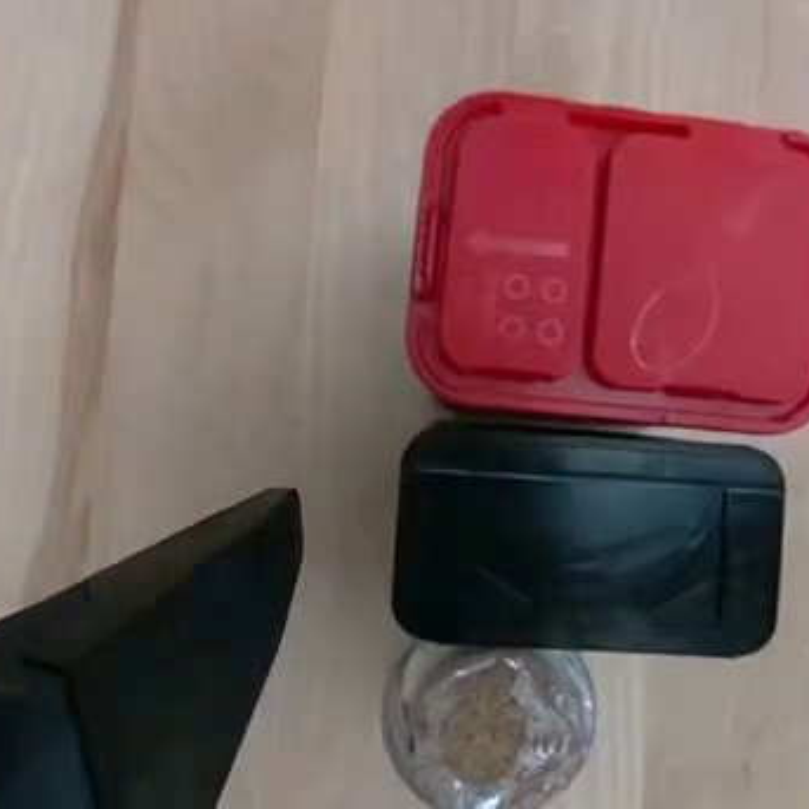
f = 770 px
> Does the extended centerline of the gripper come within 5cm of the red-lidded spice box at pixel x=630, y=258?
Yep
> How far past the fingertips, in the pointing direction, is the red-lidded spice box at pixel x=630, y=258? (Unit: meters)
0.016m
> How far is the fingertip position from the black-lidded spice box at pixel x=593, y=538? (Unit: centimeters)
0.4cm
